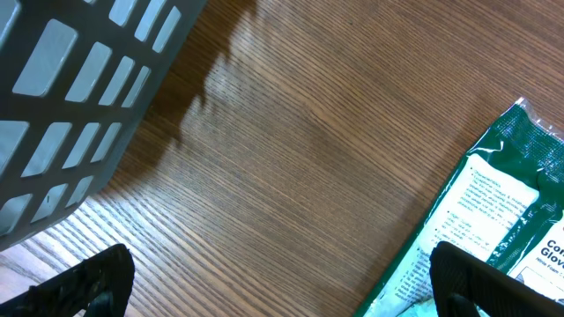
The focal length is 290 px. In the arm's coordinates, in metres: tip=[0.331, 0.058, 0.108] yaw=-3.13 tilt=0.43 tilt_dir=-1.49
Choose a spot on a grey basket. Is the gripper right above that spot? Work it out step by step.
Grey basket: pixel (89, 49)
Spot straight below the gripper: (287, 199)
Gap right in the image ≈ -0.085 m
Gap up in the image ≈ 0.080 m
Image right, in the arm's axes = (cos(yaw), sin(yaw)) = (cos(-3.13), sin(-3.13)) = (-1.000, -0.012)
Image up, in the arm's axes = (-sin(yaw), cos(yaw)) = (0.012, -1.000)
Move = gap right × image right + gap up × image up = -0.085 × (-1.000, -0.012) + 0.080 × (0.012, -1.000) = (0.086, -0.079) m
Goal = tip + move = (0.331, 0.058) + (0.086, -0.079) = (0.417, -0.021) m
Distance to move = √(0.086² + (-0.079)²) = 0.117 m
Lined up (within 0.02 m)? 0.117 ≥ 0.02, so no
